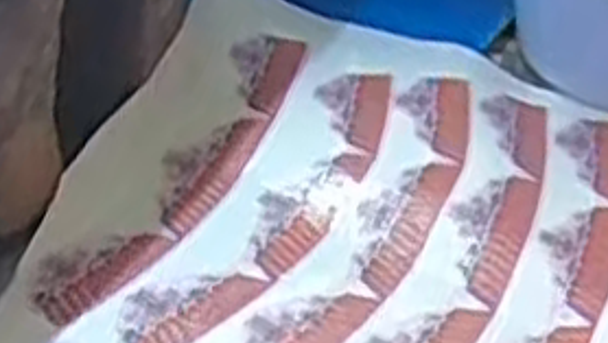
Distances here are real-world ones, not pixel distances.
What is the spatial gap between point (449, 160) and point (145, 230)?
0.137 meters

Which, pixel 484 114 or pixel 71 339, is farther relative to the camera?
pixel 484 114

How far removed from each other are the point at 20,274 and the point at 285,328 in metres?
0.105

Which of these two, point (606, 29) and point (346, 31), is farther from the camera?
point (346, 31)

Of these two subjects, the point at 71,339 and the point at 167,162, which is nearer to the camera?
the point at 71,339

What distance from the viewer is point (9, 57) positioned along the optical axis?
506mm

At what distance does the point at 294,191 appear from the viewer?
1.952ft

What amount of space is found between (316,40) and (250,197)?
118mm

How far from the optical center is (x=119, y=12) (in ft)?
1.819

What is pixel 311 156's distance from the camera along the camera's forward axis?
60.7 cm

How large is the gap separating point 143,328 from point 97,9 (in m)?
0.125

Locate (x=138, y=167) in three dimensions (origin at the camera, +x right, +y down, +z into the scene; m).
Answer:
(-0.069, -0.002, 0.588)

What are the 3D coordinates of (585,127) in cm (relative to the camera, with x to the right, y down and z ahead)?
(13.4, -2.1, 64.4)

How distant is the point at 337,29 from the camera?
2.248ft

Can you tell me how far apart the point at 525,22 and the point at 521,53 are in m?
0.023

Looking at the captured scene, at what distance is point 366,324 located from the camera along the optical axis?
0.538m

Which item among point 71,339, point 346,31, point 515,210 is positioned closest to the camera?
point 71,339

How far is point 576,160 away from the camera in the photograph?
63.1 centimetres

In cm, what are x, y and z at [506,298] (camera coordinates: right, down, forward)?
(8.2, 5.2, 55.4)

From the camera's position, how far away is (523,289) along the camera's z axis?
0.557m

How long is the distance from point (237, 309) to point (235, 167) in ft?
0.272

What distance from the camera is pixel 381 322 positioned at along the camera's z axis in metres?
0.538

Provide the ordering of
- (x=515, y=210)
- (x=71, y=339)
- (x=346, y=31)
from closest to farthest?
1. (x=71, y=339)
2. (x=515, y=210)
3. (x=346, y=31)
